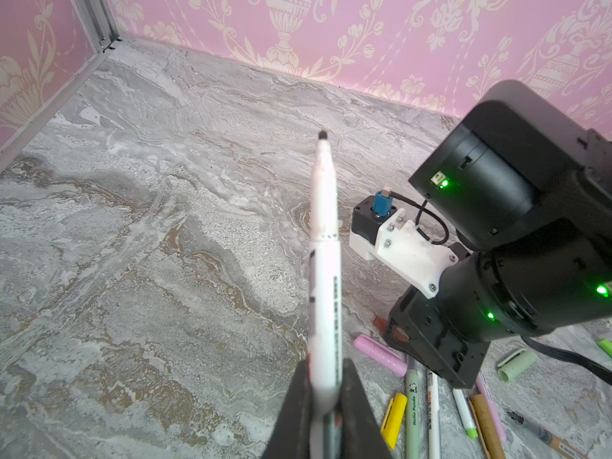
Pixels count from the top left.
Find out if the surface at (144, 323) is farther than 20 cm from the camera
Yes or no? yes
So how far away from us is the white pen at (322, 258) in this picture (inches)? 3.1 in
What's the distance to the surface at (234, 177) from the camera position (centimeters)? 36.1 cm
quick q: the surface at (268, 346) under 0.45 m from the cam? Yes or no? yes
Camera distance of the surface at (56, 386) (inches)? 8.9 in
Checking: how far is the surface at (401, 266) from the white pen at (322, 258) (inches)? 6.0 in
